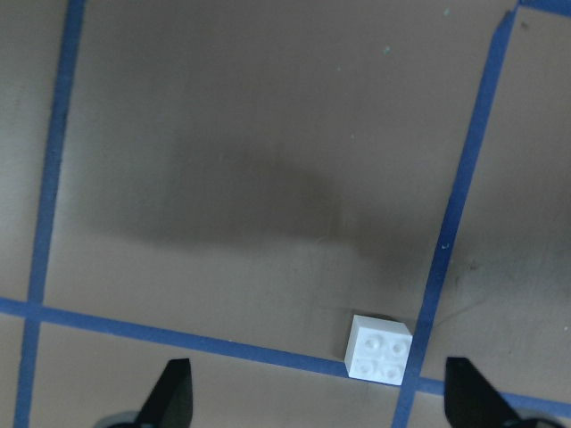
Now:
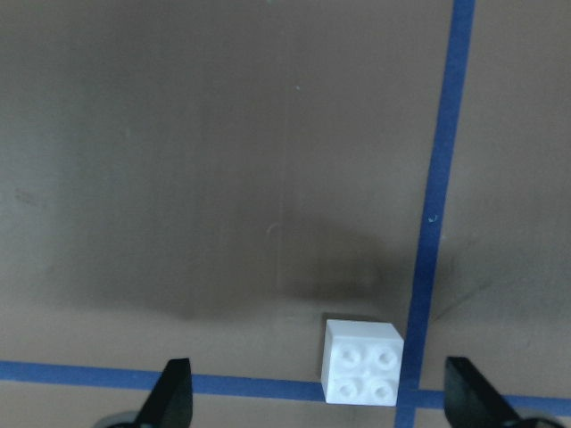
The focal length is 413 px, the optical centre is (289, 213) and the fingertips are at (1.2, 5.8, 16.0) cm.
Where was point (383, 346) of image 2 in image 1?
[397, 339]
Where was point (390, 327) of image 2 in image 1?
[403, 326]
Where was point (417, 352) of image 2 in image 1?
[422, 348]
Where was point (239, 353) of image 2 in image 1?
[283, 333]
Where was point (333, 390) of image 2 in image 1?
[355, 368]
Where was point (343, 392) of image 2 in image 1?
[363, 370]
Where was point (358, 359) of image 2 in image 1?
[376, 347]
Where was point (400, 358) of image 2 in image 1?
[408, 350]
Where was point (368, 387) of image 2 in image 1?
[381, 368]
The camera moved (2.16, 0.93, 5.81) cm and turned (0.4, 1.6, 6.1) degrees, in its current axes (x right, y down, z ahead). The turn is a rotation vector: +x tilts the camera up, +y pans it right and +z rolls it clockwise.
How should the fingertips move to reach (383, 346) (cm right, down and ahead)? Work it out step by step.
Same point in image 1: (397, 339)
Lens distortion: small
Without the rotation = (397, 339) rotated by (-0.4, -1.6, -6.1) degrees = (398, 330)
Shift in y = 330 − 346 = -16 px
Pixels from centre = 330 − 213 = 117 px
Depth = (focal length × move down − pixels from centre × move ahead) ÷ shift = (413 × 0.93 − 117 × 5.81) ÷ (-16) = (384.09 − 679.77) ÷ (-16) = -295.68 ÷ (-16) = 18.5 cm
Right of the camera = (x − centre x) × depth ÷ focal length = (383 − 289) × 18.5 ÷ 413 = 4.2 cm
Down from the camera = (y − centre y) × depth ÷ focal length = (346 − 213) × 18.5 ÷ 413 = 6.0 cm
From the fingertips = (right, down, depth) − fingertips = (4.2, 6.0, 18.5) − (1.2, 5.8, 16.0) = (3.0, 0.2, 2.5) cm
Between the fingers? no
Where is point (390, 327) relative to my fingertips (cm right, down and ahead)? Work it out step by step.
Same point in image 1: (403, 326)
Lens distortion: small
Without the rotation = (403, 326) rotated by (-0.4, -1.6, -6.1) degrees = (402, 316)
Shift in x = 402 − 390 = 12 px
Pixels from centre = 402 − 289 = 113 px
Depth = (focal length × move right − pixels from centre × move ahead) ÷ shift = (413 × 2.16 − 113 × 5.81) ÷ 12 = (892.08 − 656.53) ÷ 12 = 235.55 ÷ 12 = 19.6 cm
Right of the camera = (x − centre x) × depth ÷ focal length = (390 − 289) × 19.6 ÷ 413 = 4.8 cm
Down from the camera = (y − centre y) × depth ÷ focal length = (327 − 213) × 19.6 ÷ 413 = 5.4 cm
From the fingertips = (right, down, depth) − fingertips = (4.8, 5.4, 19.6) − (1.2, 5.8, 16.0) = (3.6, -0.4, 3.6) cm
Between the fingers? no
